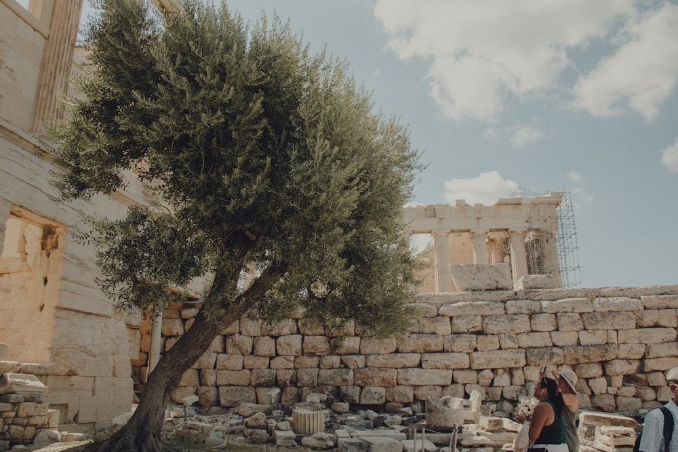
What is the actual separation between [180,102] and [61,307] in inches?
196

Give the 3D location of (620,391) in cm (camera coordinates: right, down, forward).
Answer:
(628, 370, 1181)

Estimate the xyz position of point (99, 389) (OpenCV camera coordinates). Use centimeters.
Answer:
(-470, 321, 1038)

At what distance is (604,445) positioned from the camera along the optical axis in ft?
30.5

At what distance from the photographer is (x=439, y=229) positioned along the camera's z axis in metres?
29.9

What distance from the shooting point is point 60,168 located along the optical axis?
9523mm

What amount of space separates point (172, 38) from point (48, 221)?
445 centimetres

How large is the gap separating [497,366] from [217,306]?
23.1ft

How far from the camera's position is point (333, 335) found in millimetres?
12383

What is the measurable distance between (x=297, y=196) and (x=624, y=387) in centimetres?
908

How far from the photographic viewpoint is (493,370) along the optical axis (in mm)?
12086

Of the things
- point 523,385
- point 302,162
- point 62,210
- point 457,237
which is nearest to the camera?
point 302,162

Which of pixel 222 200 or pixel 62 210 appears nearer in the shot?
pixel 222 200

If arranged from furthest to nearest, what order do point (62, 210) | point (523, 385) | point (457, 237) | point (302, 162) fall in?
point (457, 237), point (523, 385), point (62, 210), point (302, 162)

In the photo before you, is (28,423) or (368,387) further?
(368,387)

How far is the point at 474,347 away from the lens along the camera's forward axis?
12.1 metres

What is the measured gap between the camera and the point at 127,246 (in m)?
7.78

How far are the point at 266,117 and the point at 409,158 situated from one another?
2.87 m

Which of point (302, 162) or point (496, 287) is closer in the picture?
point (302, 162)

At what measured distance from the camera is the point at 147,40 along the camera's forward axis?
26.8ft

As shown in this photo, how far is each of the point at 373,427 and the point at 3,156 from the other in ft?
27.6

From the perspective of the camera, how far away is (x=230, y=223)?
315 inches

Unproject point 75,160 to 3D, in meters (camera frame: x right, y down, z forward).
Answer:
(-4.06, -1.01, 8.14)
